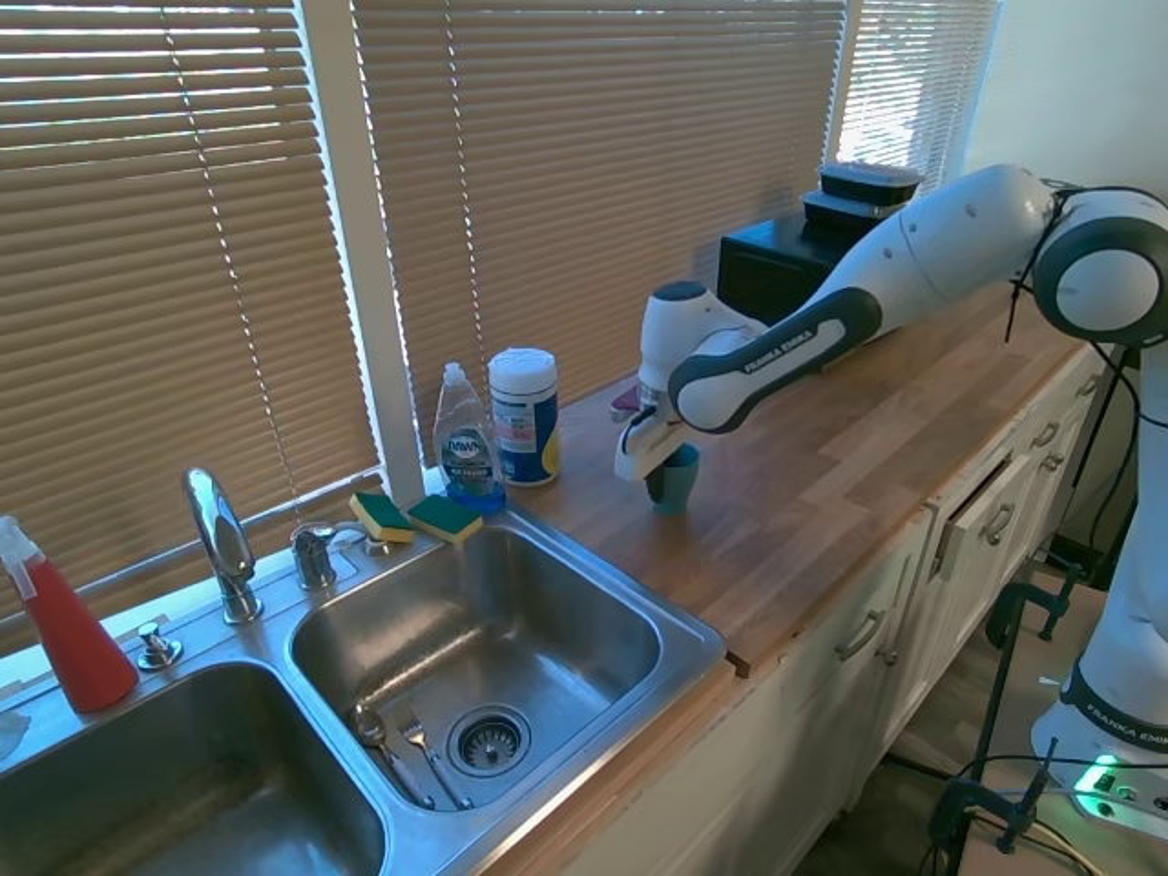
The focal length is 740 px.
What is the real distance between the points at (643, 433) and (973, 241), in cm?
44.2
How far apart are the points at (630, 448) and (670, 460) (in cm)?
12.8
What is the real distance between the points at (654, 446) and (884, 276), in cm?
38.2
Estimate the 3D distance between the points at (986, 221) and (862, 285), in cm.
11.9
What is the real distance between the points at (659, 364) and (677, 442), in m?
0.16
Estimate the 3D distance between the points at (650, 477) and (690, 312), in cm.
28.2
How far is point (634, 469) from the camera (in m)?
0.98
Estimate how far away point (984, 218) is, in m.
0.67
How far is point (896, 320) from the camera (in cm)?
75.1
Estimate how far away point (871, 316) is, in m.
0.74
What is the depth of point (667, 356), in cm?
93.2
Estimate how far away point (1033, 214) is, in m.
0.66
